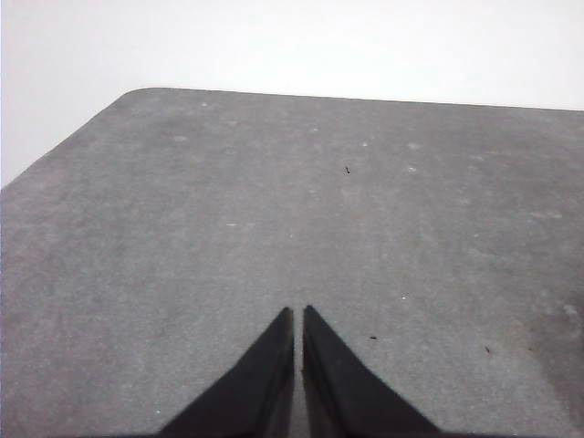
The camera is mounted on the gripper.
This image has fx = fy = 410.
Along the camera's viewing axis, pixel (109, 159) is 46.6 cm out.
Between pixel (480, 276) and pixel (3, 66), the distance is 76.8 cm.
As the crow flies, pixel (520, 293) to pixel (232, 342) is 21.3 cm.
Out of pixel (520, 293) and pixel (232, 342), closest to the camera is pixel (232, 342).
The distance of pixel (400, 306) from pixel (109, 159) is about 35.7 cm.
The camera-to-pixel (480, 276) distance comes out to 32.4 cm.
